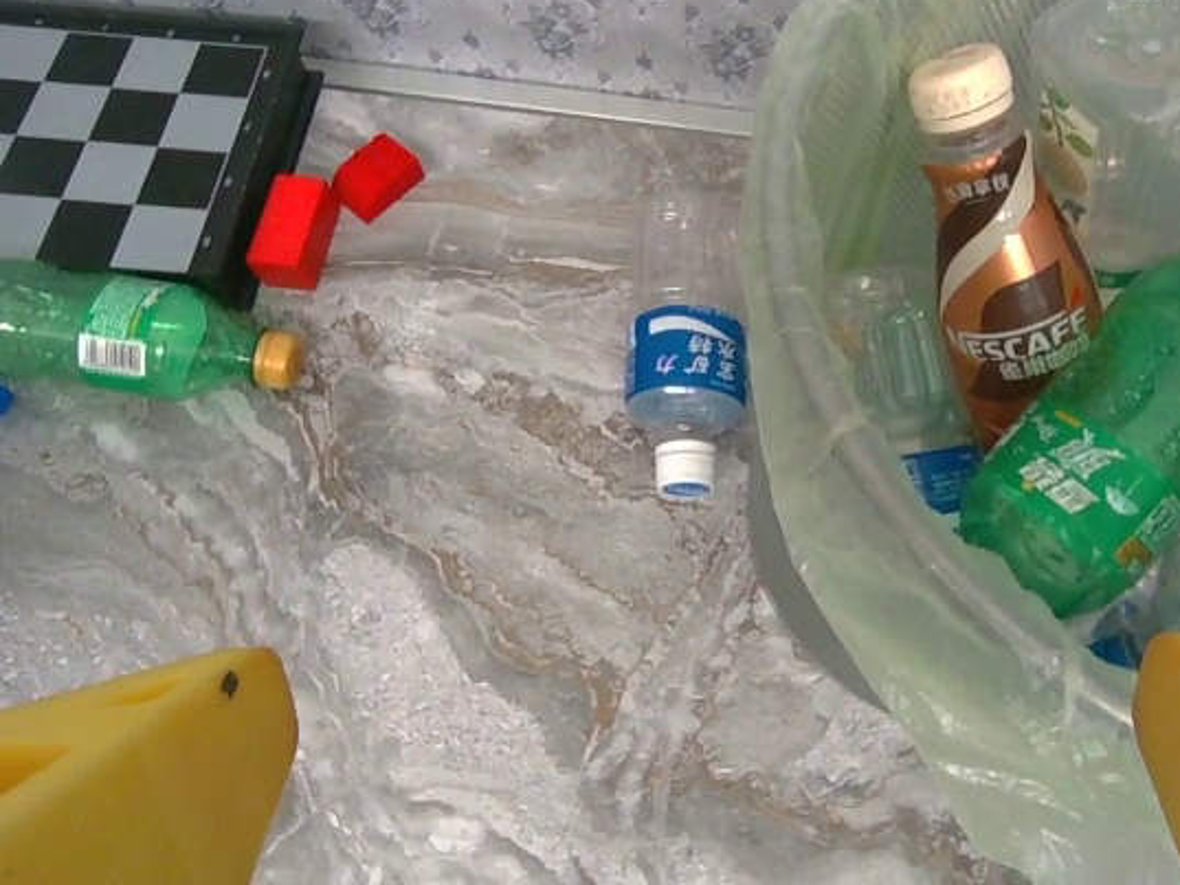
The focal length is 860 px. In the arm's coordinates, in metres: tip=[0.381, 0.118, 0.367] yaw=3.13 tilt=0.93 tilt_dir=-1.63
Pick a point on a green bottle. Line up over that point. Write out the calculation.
Green bottle: at (1121, 433)
Spot straight below the gripper: (676, 780)
Gap right in the picture ≈ 0.133 m
Gap up in the picture ≈ 0.088 m
Picture right, in the arm's axes = (cos(yaw), sin(yaw)) = (cos(3.13), sin(3.13)) = (-1.000, 0.012)
Picture up, in the arm's axes = (-sin(yaw), cos(yaw)) = (-0.012, -1.000)
Move = gap right * picture right + gap up * picture up = 0.133 * (-1.000, 0.012) + 0.088 * (-0.012, -1.000) = (-0.134, -0.086) m
Goal = tip + move = (0.381, 0.118) + (-0.134, -0.086) = (0.247, 0.032) m
Length of the move = sqrt((-0.134)^2 + (-0.086)^2) = 0.159 m
Lined up before the move (within 0.02 m)? 0.159 >= 0.02, so no
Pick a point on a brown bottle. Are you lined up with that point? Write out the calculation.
Brown bottle: at (1007, 269)
Spot straight below the gripper: (676, 780)
Gap right in the picture ≈ 0.112 m
Gap up in the picture ≈ 0.151 m
Picture right, in the arm's axes = (cos(yaw), sin(yaw)) = (cos(3.13), sin(3.13)) = (-1.000, 0.012)
Picture up, in the arm's axes = (-sin(yaw), cos(yaw)) = (-0.012, -1.000)
Move = gap right * picture right + gap up * picture up = 0.112 * (-1.000, 0.012) + 0.151 * (-0.012, -1.000) = (-0.114, -0.150) m
Goal = tip + move = (0.381, 0.118) + (-0.114, -0.150) = (0.267, -0.032) m
Length of the move = sqrt((-0.114)^2 + (-0.150)^2) = 0.188 m
Lined up (within 0.02 m)? 0.188 >= 0.02, so no
